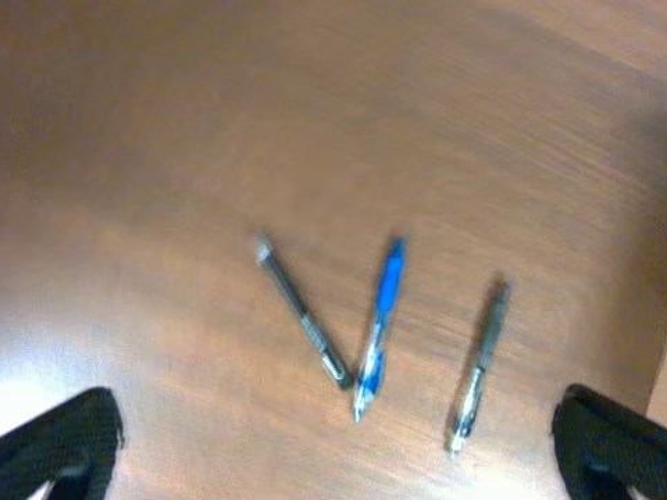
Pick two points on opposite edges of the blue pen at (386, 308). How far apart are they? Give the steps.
Physical size ≈ 14.5 cm
Edge pixels: (361, 419), (402, 238)
Size in pixels = √((402 − 361)² + (419 − 238)²) = 186 px
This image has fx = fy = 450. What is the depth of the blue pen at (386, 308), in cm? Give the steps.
Distance = focal length × physical size ÷ size in pixels = 450 × 14.5 ÷ 186 = 35.1 cm
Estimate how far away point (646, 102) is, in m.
0.36
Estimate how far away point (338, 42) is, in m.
0.35
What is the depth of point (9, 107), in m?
0.35
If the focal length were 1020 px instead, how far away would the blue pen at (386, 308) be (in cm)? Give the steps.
Distance = focal length × physical size ÷ size in pixels = 1020 × 14.5 ÷ 186 = 79.5 cm
